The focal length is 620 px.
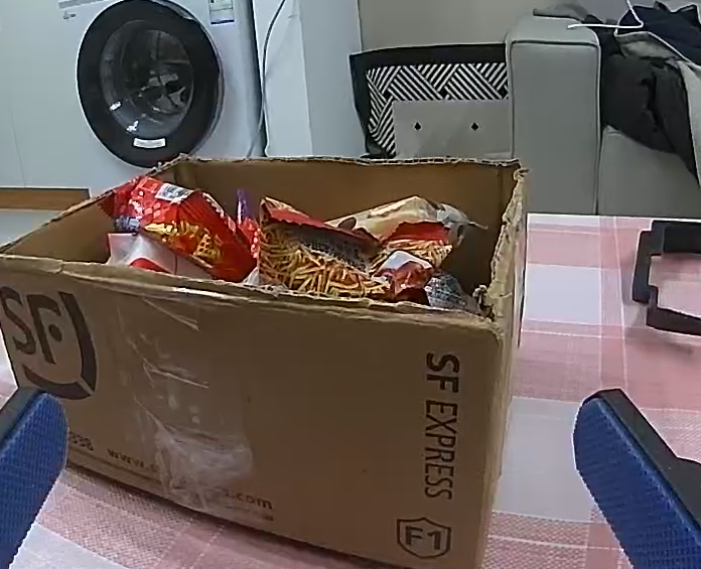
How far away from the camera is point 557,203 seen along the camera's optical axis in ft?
4.531

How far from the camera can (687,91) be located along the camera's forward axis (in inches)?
45.46

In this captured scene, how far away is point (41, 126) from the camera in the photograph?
6.626ft

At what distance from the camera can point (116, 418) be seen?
24.2cm

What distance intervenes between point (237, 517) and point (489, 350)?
138 mm

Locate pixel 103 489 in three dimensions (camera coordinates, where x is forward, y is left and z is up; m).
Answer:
(0.273, 0.119, -0.103)

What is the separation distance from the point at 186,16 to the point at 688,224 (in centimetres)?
154.9

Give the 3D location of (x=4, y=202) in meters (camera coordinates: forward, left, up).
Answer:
(2.256, 1.435, 0.312)

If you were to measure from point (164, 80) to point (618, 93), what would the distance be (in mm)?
1340

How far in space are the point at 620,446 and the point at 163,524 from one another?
22.0 centimetres

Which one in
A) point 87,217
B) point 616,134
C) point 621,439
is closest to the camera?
point 621,439

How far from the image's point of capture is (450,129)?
83.61 inches

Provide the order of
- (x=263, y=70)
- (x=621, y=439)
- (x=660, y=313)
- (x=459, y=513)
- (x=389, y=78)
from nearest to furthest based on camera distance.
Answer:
(x=621, y=439)
(x=459, y=513)
(x=660, y=313)
(x=263, y=70)
(x=389, y=78)

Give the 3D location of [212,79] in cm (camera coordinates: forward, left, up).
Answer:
(165.5, 39.4, 58.2)

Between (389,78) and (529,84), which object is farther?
(389,78)

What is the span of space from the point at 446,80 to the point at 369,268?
1969 mm

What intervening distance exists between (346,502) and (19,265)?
0.156 meters

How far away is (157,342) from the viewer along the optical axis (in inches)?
8.34

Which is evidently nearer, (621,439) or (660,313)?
(621,439)

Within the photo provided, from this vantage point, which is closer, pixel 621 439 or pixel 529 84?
pixel 621 439

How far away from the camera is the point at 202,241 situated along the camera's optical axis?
26.2 cm

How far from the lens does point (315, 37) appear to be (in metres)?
1.735

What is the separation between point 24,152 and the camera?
6.897 ft
